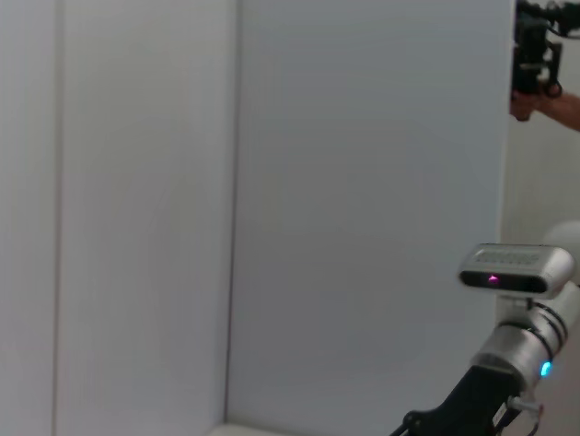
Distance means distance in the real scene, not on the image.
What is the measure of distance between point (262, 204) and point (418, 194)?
226 mm

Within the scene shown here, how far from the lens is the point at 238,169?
33.24 inches

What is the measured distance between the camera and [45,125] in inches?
18.84

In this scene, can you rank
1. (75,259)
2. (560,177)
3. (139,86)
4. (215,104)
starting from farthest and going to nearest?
(560,177), (215,104), (139,86), (75,259)

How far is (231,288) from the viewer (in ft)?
2.79

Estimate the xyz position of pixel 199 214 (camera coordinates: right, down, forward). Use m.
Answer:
(-0.120, -0.005, 0.743)

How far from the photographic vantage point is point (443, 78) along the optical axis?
770 millimetres

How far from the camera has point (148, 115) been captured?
0.62 m

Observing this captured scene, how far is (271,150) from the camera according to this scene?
83.2 cm

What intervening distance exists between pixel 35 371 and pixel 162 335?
0.663ft

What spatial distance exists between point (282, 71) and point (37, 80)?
42.2 cm

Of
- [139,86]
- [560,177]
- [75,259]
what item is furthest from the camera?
[560,177]

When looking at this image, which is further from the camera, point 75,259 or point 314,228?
point 314,228

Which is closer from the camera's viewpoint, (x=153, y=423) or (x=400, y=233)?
(x=153, y=423)

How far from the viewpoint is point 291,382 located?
832 mm

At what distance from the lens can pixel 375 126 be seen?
793 mm

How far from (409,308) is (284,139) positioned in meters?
0.30

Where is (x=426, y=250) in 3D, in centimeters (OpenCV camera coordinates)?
(18.9, 4.5, 78.0)

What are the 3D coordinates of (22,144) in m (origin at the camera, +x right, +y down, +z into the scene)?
(-0.216, -0.060, 0.455)

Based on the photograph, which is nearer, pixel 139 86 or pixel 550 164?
pixel 139 86

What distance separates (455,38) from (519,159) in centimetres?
126.1

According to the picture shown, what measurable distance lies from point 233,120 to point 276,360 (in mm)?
364

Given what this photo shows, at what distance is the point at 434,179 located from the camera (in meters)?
0.78
